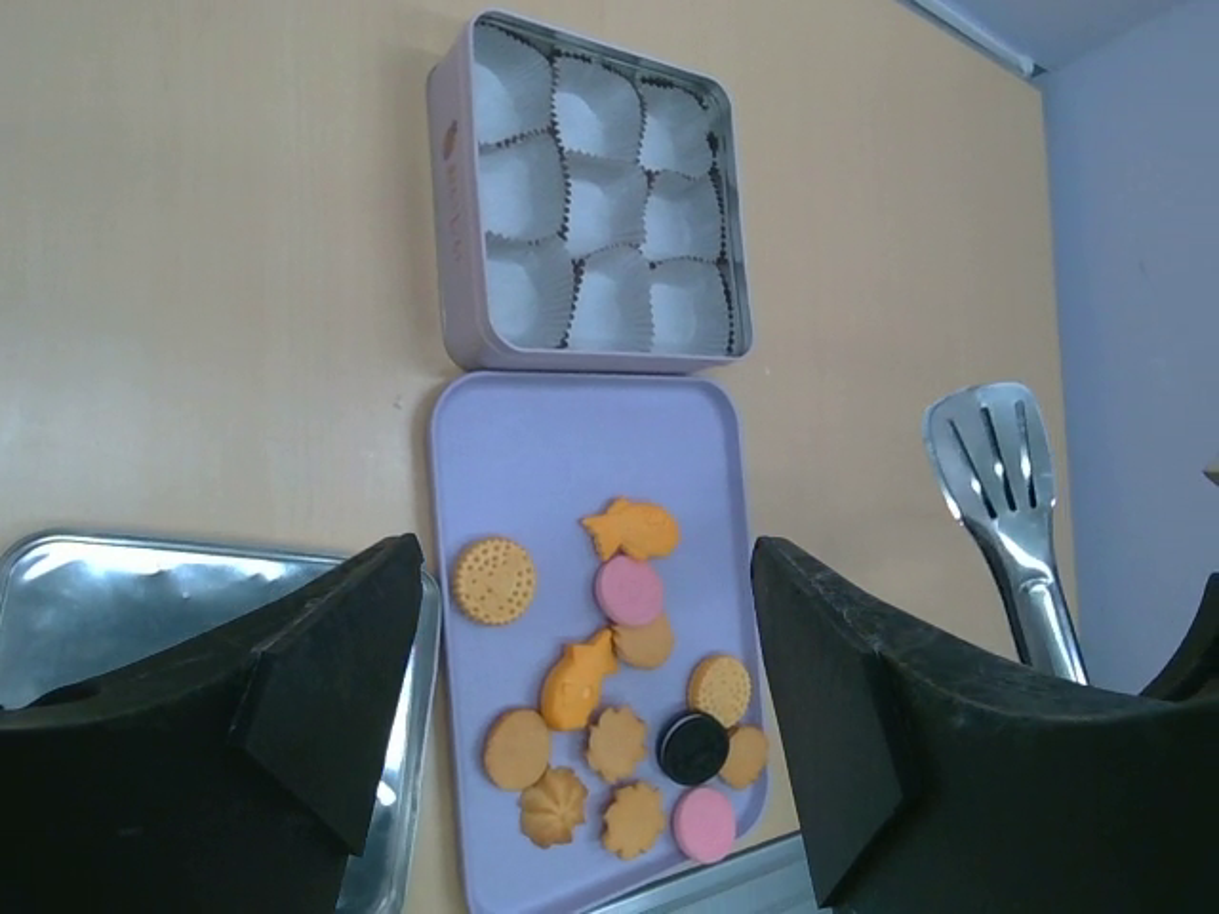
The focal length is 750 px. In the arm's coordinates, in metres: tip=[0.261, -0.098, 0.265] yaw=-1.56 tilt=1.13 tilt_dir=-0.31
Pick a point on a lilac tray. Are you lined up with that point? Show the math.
Lilac tray: pixel (536, 452)
Where the gripper would land if lowered vertically: (308, 563)
Offset right in the picture ≈ 0.125 m
Offset up in the picture ≈ 0.067 m
Picture right, in the arm's axes = (cos(yaw), sin(yaw)) = (cos(-1.56), sin(-1.56)) = (0.011, -1.000)
Picture up, in the arm's axes = (-sin(yaw), cos(yaw)) = (1.000, 0.011)
Move = offset right × picture right + offset up × picture up = 0.125 × (0.011, -1.000) + 0.067 × (1.000, 0.011) = (0.068, -0.124) m
New position = tip + move = (0.261, -0.098) + (0.068, -0.124) = (0.329, -0.222) m
Length of the move = √(0.068² + (-0.124)²) = 0.141 m
Lined up (within 0.02 m)? 0.141 ≥ 0.02, so no
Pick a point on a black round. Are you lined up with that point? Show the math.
Black round: pixel (692, 747)
Where the gripper would land if lowered vertically: (308, 563)
Offset right in the picture ≈ 0.229 m
Offset up in the picture ≈ -0.112 m
Picture right, in the arm's axes = (cos(yaw), sin(yaw)) = (cos(-1.56), sin(-1.56)) = (0.011, -1.000)
Picture up, in the arm's axes = (-sin(yaw), cos(yaw)) = (1.000, 0.011)
Move = offset right × picture right + offset up × picture up = 0.229 × (0.011, -1.000) + (-0.112) × (1.000, 0.011) = (-0.109, -0.230) m
New position = tip + move = (0.261, -0.098) + (-0.109, -0.230) = (0.152, -0.328) m
Length of the move = √((-0.109)² + (-0.230)²) = 0.255 m
Lined up (within 0.02 m)? 0.255 ≥ 0.02, so no
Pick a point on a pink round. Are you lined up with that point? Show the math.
Pink round: pixel (705, 819)
Where the gripper would land if lowered vertically: (308, 563)
Offset right in the picture ≈ 0.243 m
Offset up in the picture ≈ -0.160 m
Picture right, in the arm's axes = (cos(yaw), sin(yaw)) = (cos(-1.56), sin(-1.56)) = (0.011, -1.000)
Picture up, in the arm's axes = (-sin(yaw), cos(yaw)) = (1.000, 0.011)
Move = offset right × picture right + offset up × picture up = 0.243 × (0.011, -1.000) + (-0.160) × (1.000, 0.011) = (-0.157, -0.245) m
New position = tip + move = (0.261, -0.098) + (-0.157, -0.245) = (0.104, -0.343) m
Length of the move = √((-0.157)² + (-0.245)²) = 0.291 m
Lined up (within 0.02 m)? 0.291 ≥ 0.02, so no
